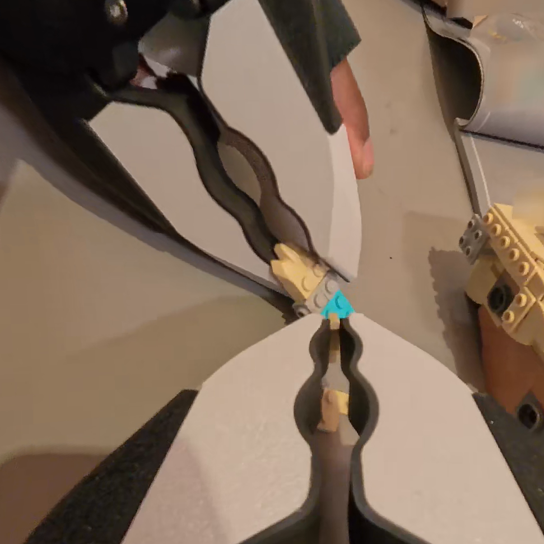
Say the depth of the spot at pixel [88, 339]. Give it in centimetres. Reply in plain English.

The depth of the spot at pixel [88, 339] is 16.5 centimetres.

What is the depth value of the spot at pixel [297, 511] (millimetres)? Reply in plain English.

The spot at pixel [297, 511] lies at roughly 65 millimetres from the camera.

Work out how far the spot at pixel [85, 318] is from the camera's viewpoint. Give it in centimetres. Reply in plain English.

The spot at pixel [85, 318] sits 17.0 centimetres from the camera.

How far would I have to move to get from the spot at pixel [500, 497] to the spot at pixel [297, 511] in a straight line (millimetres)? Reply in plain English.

The direct distance between the spot at pixel [500, 497] and the spot at pixel [297, 511] works out to 33 millimetres.

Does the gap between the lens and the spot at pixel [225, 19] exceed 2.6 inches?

yes

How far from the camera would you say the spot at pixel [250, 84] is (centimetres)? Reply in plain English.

The z-distance from the camera to the spot at pixel [250, 84] is 14.2 centimetres.

